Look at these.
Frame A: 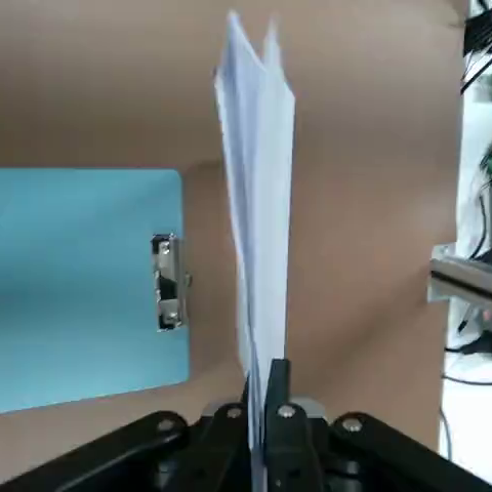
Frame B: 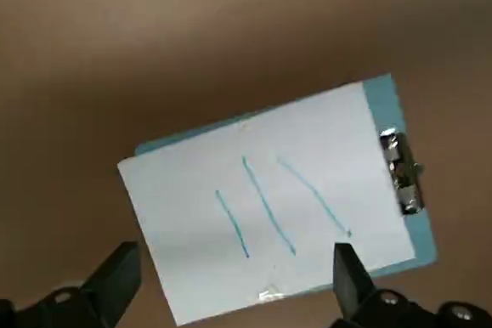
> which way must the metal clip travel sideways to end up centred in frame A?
Right.
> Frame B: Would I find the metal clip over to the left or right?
Right.
